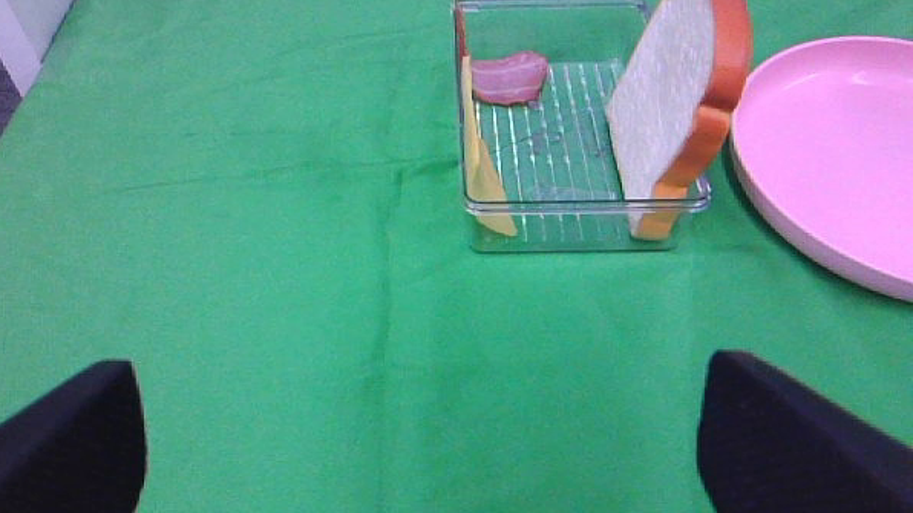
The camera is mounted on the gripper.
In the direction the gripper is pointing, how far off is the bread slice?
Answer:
around 29.3 centimeters
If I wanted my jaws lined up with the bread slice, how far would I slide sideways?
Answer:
14.0 centimeters to the right
